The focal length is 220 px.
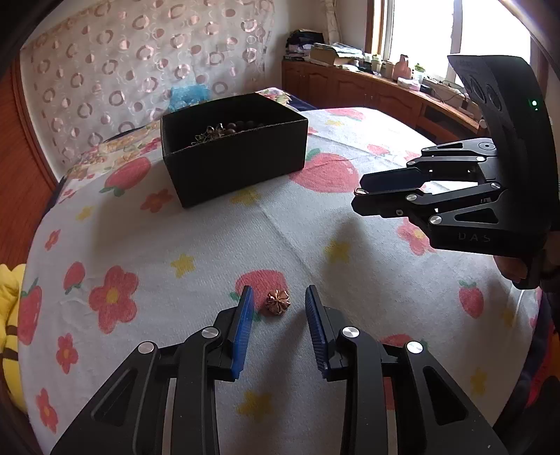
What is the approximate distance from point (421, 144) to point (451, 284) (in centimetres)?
26.9

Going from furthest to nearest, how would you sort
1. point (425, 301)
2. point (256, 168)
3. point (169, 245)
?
point (256, 168) → point (169, 245) → point (425, 301)

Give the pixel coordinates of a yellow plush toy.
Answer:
(11, 315)

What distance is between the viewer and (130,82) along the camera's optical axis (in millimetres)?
1095

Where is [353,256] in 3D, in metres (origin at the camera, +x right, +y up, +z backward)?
(0.054, -0.013, -0.149)

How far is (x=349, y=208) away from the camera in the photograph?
17.9 centimetres

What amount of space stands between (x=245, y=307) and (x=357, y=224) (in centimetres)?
11.6

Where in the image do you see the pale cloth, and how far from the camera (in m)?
[210, 245], 0.154 m

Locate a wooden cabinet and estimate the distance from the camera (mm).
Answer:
(350, 88), 1226 mm

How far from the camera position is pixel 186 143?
23.4cm

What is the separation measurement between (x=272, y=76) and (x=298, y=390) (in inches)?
92.64

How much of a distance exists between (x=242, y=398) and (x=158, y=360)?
58 mm

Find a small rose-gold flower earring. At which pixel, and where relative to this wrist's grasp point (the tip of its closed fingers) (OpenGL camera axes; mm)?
[277, 302], offset (-1, -3, 6)

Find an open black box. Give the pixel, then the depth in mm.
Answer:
[238, 168], 174 mm

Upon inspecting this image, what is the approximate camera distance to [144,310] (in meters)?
0.12

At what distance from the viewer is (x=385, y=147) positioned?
25.8 cm

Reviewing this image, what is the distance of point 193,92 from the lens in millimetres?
1429

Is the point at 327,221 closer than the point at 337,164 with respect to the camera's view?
Yes

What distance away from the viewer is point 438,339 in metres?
0.11

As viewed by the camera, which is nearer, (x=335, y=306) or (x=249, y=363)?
(x=249, y=363)

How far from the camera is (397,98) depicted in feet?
3.17

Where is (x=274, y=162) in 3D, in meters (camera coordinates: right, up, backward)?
(-0.005, 0.069, -0.189)
